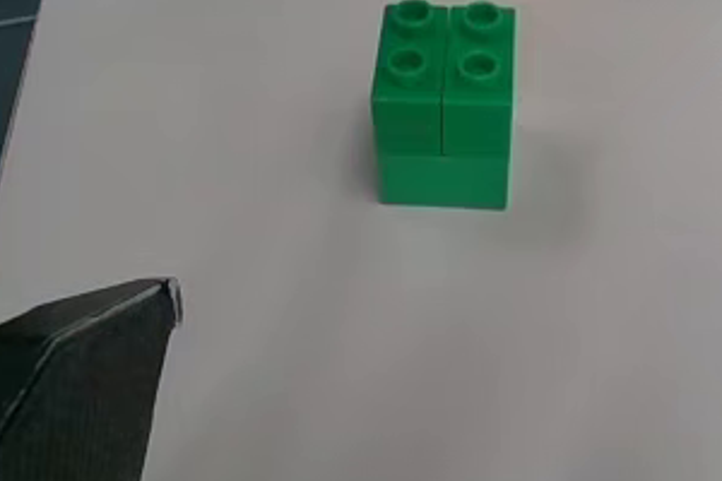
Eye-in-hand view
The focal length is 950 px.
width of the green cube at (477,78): 0.014 meters.
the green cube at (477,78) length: 0.034 meters.
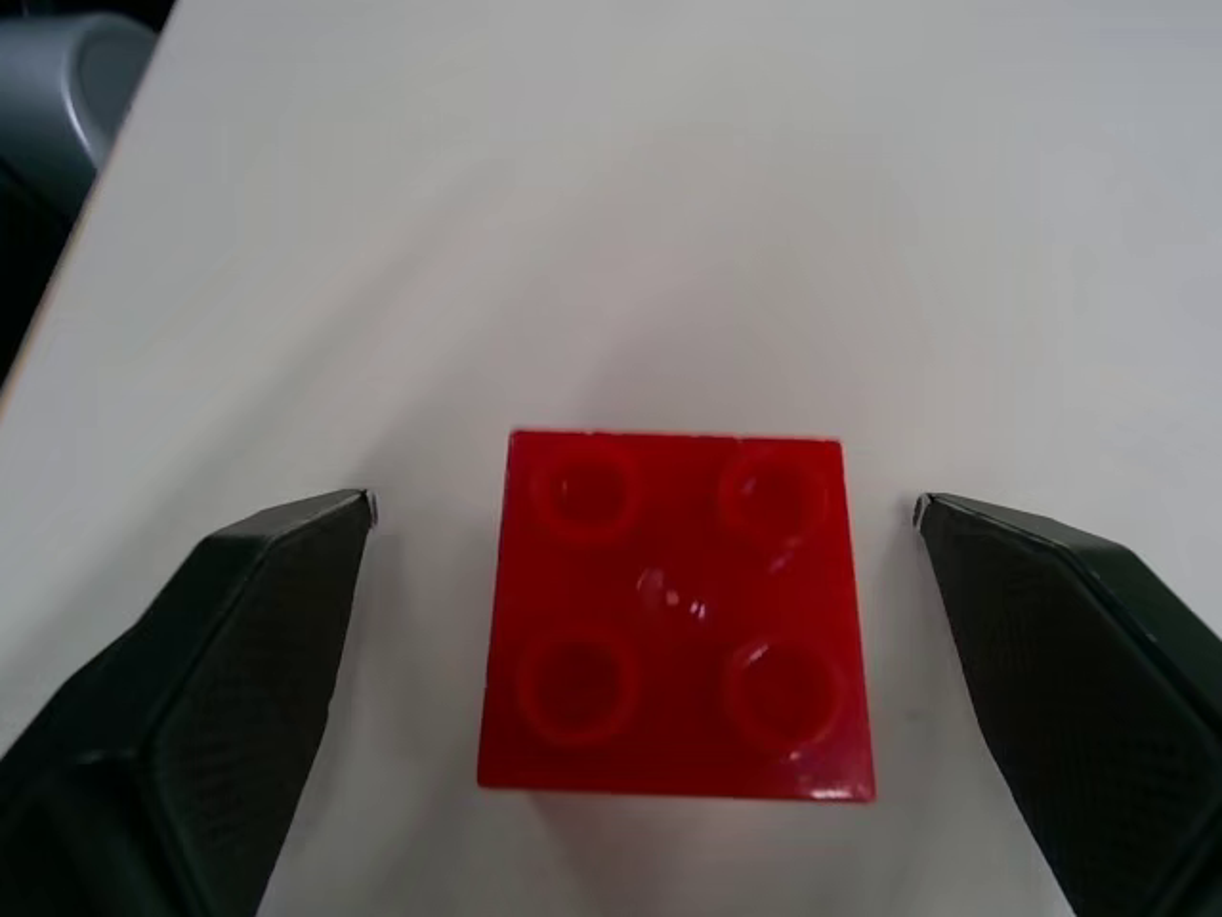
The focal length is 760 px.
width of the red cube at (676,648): 0.033 meters.
